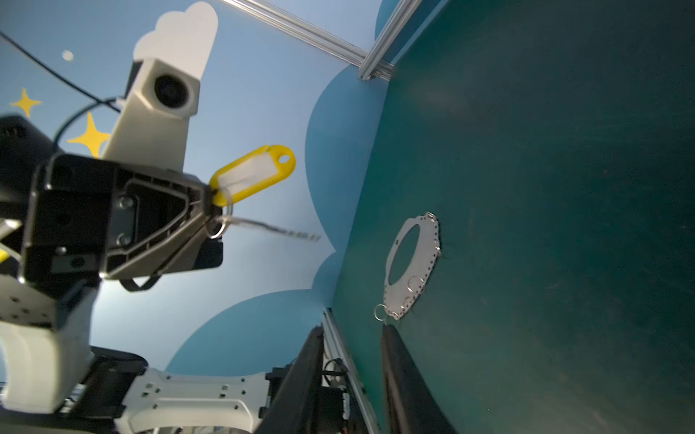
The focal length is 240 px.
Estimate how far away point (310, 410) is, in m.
0.068
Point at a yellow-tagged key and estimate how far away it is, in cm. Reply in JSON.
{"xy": [264, 166], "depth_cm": 11.4}
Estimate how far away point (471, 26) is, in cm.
39.8
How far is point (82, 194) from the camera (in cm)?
13.5
